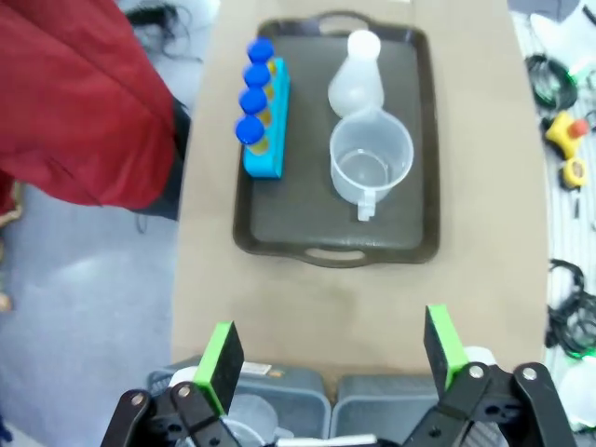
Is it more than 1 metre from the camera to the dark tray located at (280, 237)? No.
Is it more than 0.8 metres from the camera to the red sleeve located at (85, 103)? No.
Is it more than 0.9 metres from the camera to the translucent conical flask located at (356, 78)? No.
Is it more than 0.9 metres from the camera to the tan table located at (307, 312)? No.
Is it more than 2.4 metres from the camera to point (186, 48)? No.
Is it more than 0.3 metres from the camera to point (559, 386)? Yes.
